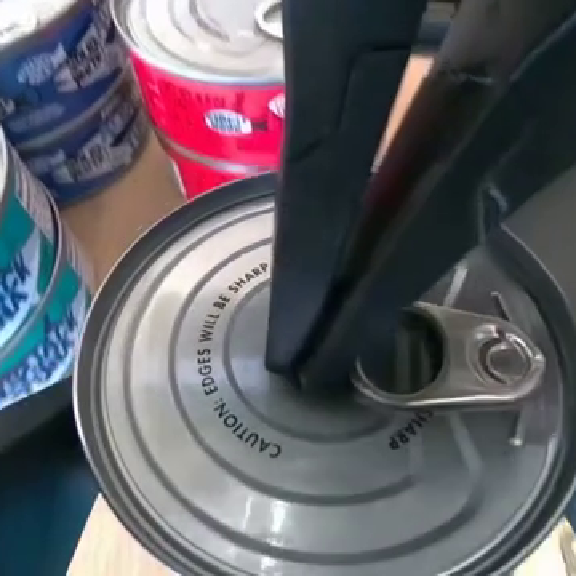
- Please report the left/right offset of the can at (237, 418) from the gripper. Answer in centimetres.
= 1.6 to the left
